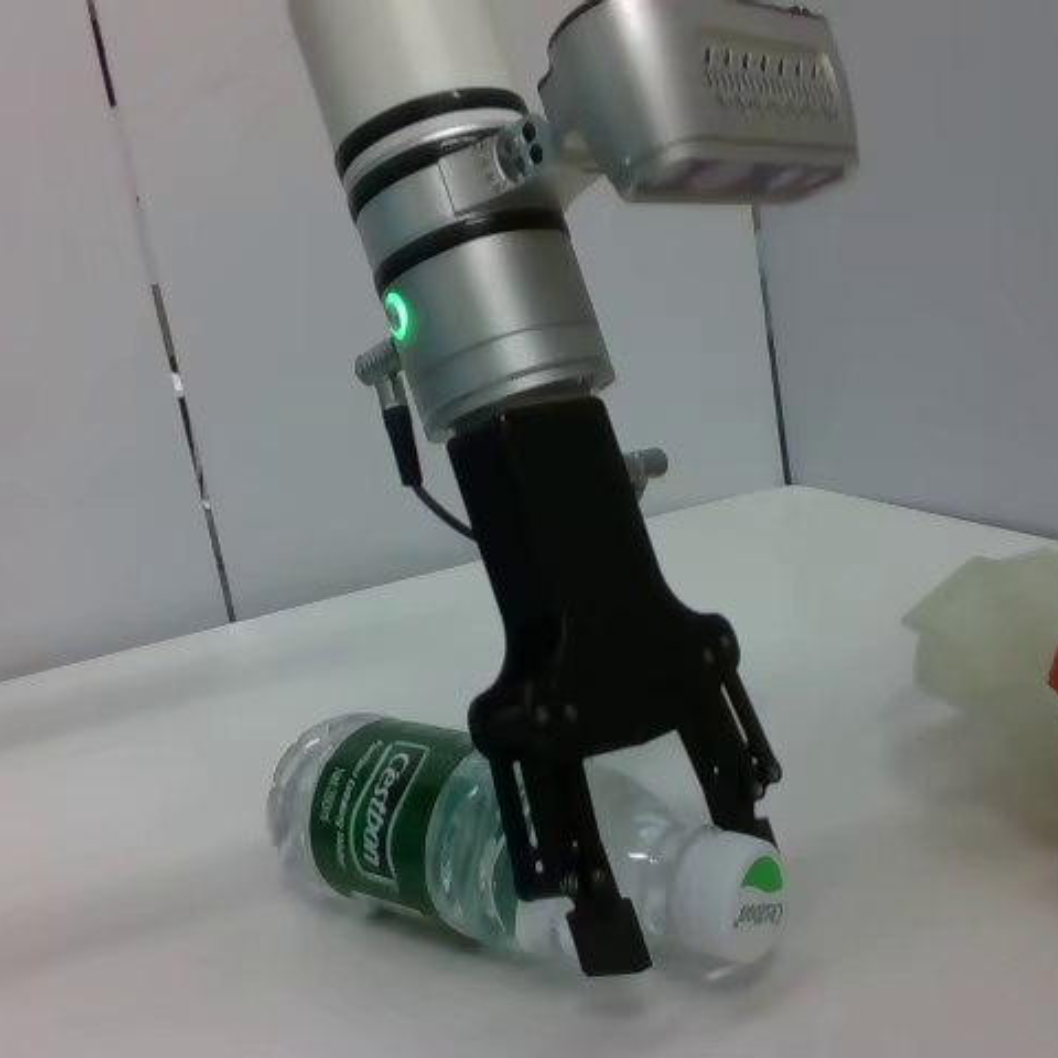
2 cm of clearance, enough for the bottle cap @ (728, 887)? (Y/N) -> N
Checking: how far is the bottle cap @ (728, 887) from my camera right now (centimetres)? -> 34.8
